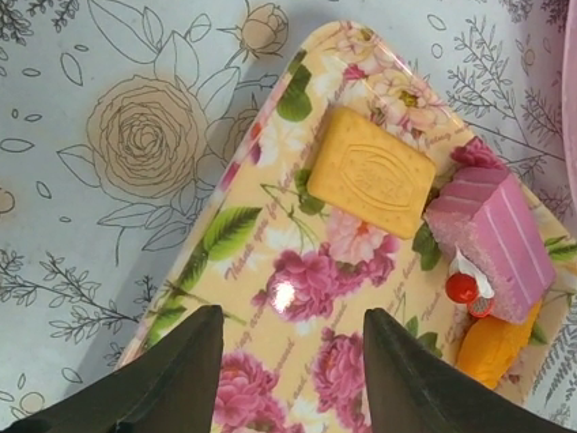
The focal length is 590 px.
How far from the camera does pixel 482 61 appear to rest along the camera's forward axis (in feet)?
0.870

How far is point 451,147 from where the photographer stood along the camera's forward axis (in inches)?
9.89

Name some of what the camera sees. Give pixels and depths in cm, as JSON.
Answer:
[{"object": "orange cake", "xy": [496, 345], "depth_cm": 27.0}, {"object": "floral tray", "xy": [321, 266], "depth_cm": 23.1}, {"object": "pink cake", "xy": [496, 232], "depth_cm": 24.2}, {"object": "yellow biscuit cake", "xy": [369, 170], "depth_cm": 22.5}]

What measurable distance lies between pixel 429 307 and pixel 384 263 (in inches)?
1.46

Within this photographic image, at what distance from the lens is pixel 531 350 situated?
304 mm

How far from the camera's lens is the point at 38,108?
17.3 centimetres

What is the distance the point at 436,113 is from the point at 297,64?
70 millimetres

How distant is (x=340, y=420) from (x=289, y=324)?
0.055 meters

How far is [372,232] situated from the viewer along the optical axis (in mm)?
241

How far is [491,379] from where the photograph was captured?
0.904ft

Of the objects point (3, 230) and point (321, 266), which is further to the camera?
point (321, 266)

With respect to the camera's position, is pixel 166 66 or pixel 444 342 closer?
pixel 166 66

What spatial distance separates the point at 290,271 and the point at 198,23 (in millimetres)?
94

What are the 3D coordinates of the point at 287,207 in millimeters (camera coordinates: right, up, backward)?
(0, 3, -219)

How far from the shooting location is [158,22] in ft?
0.614

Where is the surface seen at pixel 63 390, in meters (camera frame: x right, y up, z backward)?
(-0.074, -0.057, -0.190)

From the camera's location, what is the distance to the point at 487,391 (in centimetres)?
8.9

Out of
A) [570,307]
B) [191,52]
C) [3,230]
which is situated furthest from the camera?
[570,307]
